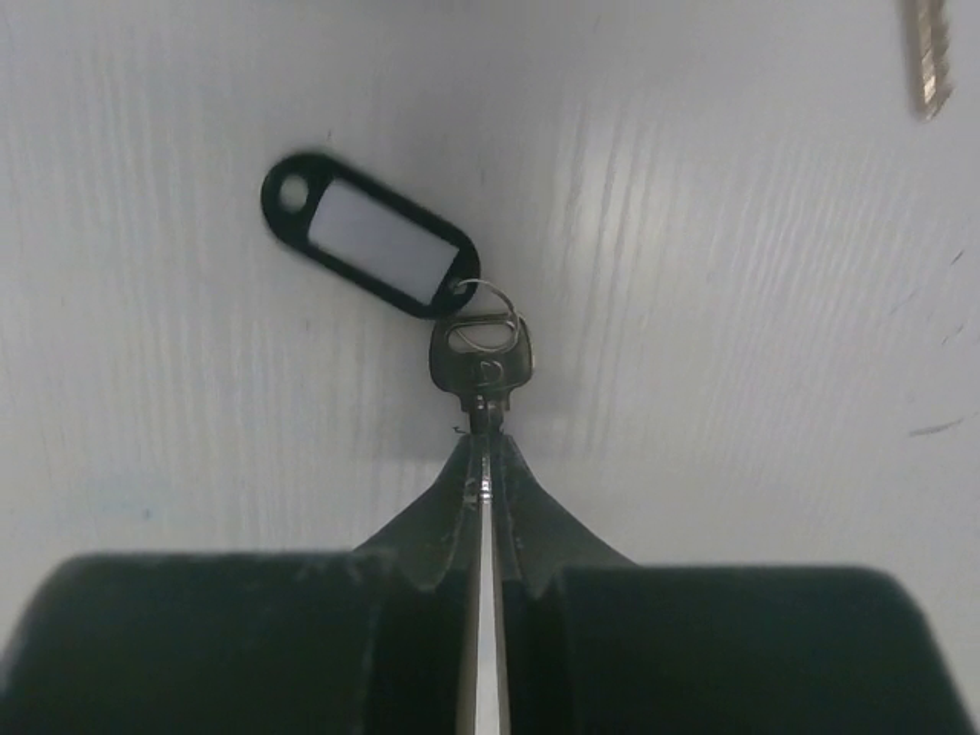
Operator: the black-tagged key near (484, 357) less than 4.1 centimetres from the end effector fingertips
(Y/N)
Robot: Y
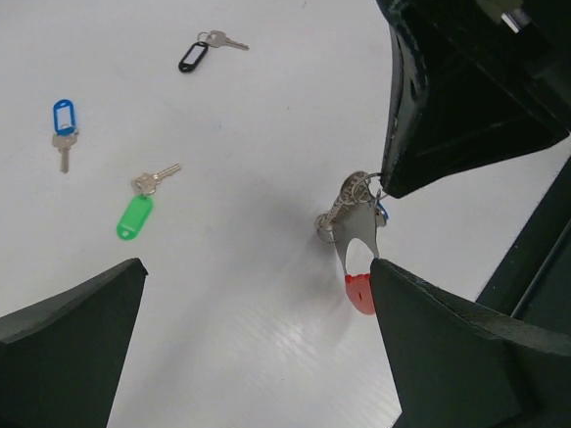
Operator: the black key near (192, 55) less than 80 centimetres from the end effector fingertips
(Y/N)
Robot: Y
